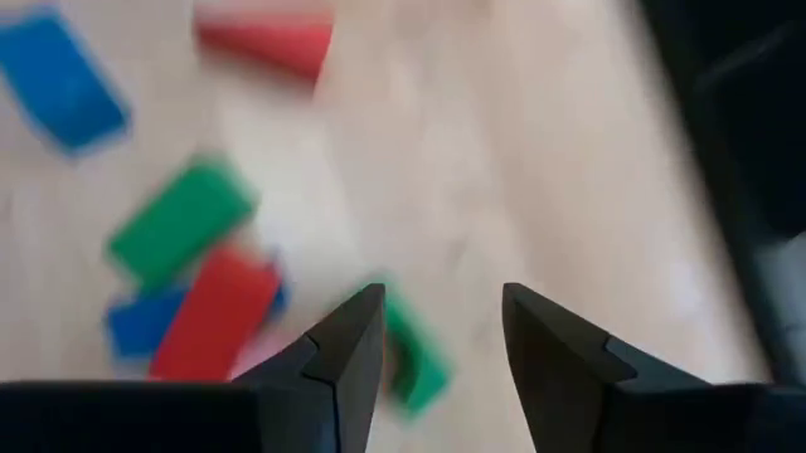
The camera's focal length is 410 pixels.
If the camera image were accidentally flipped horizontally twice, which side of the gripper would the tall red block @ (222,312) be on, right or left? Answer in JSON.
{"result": "left"}
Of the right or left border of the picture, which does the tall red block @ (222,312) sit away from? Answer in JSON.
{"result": "right"}
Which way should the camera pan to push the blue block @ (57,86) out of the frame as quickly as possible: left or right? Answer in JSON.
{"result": "right"}
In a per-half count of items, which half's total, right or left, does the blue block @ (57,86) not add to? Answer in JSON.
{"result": "right"}
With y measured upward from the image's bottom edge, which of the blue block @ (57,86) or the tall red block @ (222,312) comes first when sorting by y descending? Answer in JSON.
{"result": "the blue block"}
